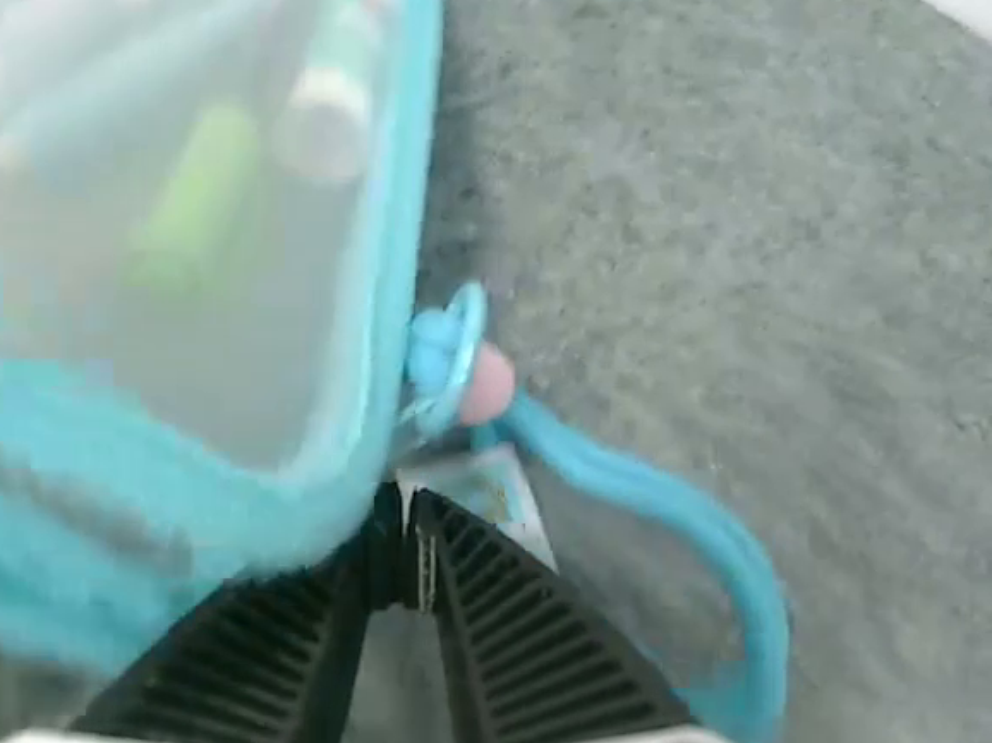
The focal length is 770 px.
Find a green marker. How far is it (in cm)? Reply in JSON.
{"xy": [177, 244], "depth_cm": 15.5}
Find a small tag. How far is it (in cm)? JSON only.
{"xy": [486, 484], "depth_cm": 16.7}
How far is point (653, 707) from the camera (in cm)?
8.3
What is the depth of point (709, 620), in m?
0.17
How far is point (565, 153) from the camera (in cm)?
21.5
